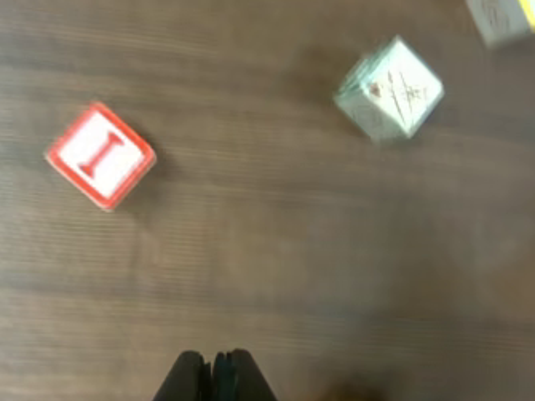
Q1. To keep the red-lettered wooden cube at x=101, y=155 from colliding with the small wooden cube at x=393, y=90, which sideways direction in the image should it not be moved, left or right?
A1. Right.

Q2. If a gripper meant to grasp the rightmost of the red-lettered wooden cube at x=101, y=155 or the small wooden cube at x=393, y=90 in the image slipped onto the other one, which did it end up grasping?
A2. The red-lettered wooden cube.

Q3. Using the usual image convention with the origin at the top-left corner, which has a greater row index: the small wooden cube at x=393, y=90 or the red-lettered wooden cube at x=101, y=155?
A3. The red-lettered wooden cube.

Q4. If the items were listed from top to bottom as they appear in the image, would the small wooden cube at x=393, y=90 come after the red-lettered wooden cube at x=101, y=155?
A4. No.

